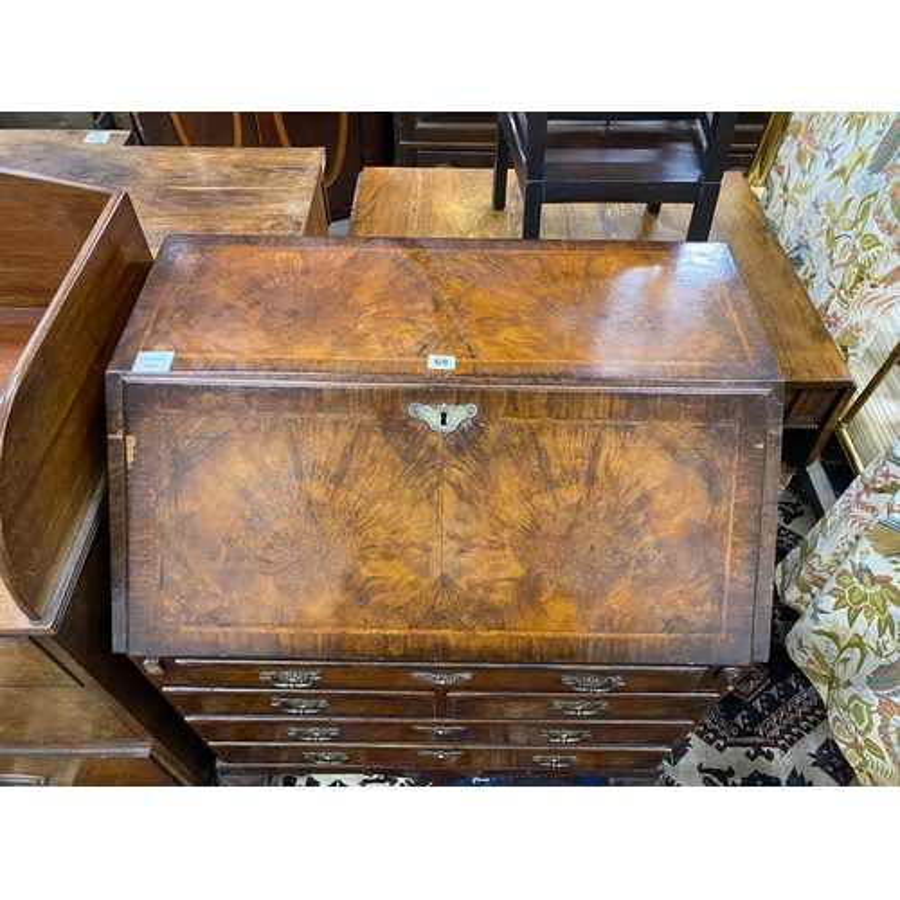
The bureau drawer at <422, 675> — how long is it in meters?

That's around 0.82 m.

